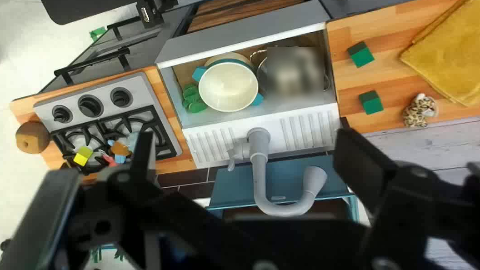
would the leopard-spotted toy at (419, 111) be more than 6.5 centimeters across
No.
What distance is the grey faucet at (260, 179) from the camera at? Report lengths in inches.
Around 24.4 inches.
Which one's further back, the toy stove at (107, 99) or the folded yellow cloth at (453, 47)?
The toy stove.
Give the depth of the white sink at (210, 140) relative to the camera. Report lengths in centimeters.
Around 74.4 centimeters.
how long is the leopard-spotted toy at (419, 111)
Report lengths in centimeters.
Around 6.8 centimeters.
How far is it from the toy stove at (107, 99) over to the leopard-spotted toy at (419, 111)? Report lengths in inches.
Around 23.8 inches.
